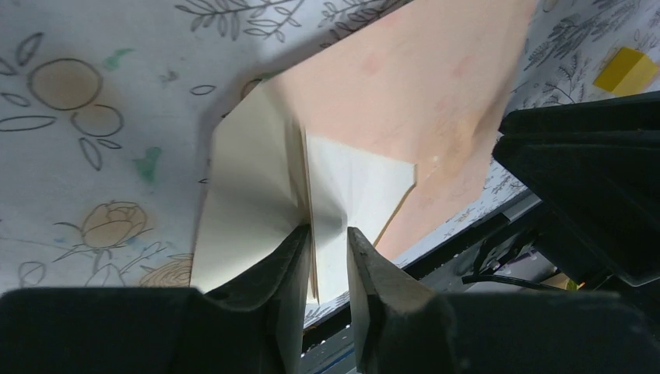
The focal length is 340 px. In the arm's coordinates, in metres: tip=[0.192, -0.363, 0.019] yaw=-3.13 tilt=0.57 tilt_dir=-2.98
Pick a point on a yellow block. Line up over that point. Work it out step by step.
Yellow block: at (626, 75)
Going straight down, the gripper lands at: (322, 227)
Error right in the image ≈ 0.211 m
Error up in the image ≈ 0.024 m
Image right, in the arm's axes = (cos(yaw), sin(yaw)) = (cos(-3.13), sin(-3.13)) = (-1.000, -0.012)
Image up, in the arm's axes = (-sin(yaw), cos(yaw)) = (0.012, -1.000)
Move = error right · image right + error up · image up = 0.211 · (-1.000, -0.012) + 0.024 · (0.012, -1.000) = (-0.211, -0.027) m
Goal = tip + move = (0.192, -0.363) + (-0.211, -0.027) = (-0.019, -0.390) m
Length of the move = √((-0.211)² + (-0.027)²) = 0.213 m
Lined up before the move (within 0.02 m)? 0.213 ≥ 0.02, so no
